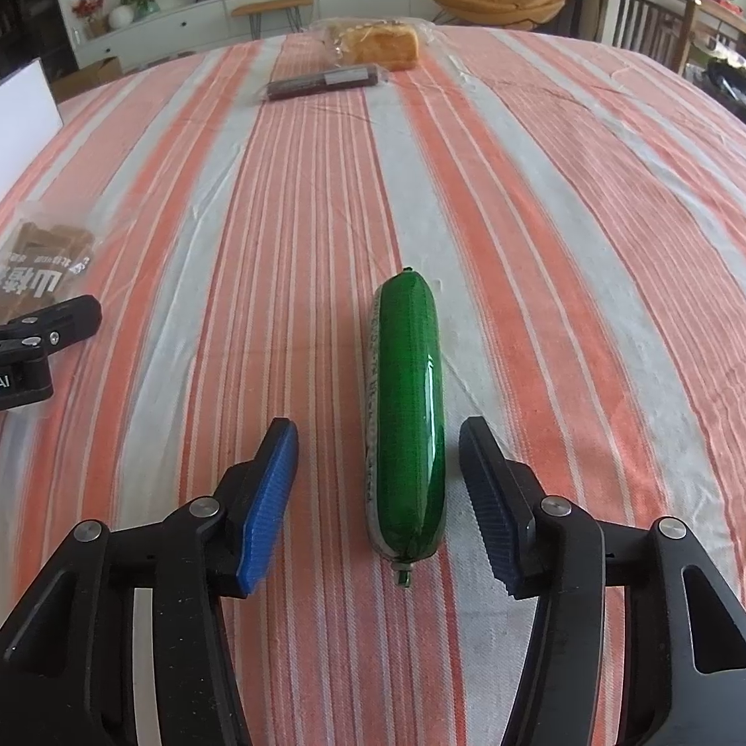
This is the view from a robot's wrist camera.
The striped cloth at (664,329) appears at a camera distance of 146 mm.
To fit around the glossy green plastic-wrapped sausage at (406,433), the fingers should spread 21 mm.
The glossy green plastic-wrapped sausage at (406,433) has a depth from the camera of 107 mm.
